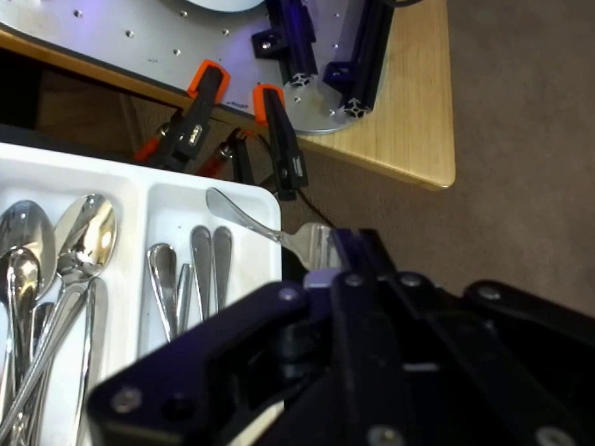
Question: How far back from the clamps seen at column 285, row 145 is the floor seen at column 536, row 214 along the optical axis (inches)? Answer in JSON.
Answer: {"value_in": 58.7}

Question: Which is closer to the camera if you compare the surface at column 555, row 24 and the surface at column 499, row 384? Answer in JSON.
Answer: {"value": "surface at column 499, row 384"}

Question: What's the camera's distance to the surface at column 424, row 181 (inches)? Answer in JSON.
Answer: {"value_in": 21.4}

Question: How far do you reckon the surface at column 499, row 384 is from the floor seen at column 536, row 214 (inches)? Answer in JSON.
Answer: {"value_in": 79.3}

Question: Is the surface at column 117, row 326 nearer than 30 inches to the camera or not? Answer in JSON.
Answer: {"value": true}

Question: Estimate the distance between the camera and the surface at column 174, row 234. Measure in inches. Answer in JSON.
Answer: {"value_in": 13.4}

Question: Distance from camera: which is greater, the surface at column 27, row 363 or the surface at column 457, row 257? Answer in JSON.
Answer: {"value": "surface at column 457, row 257"}

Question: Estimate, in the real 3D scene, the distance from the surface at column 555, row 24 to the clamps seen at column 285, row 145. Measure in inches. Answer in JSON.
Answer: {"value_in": 98.5}

